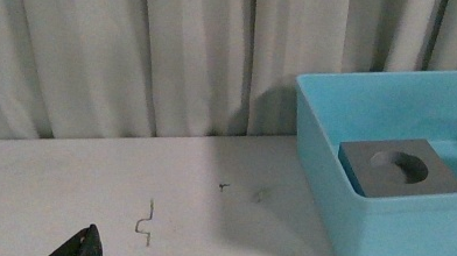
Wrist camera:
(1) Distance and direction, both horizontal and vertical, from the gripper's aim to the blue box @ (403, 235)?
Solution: right 5.0 inches, then down 7.5 inches
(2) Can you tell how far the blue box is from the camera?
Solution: 14.9 inches
